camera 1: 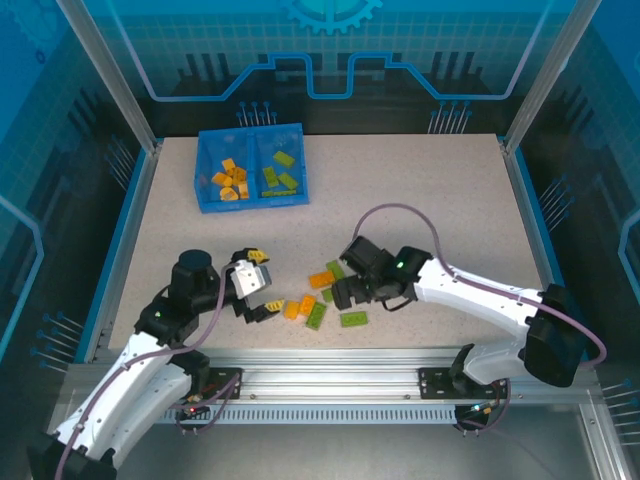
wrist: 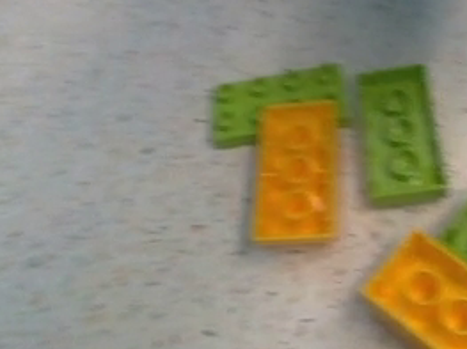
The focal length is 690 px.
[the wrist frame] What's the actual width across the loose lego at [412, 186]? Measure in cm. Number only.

3.3

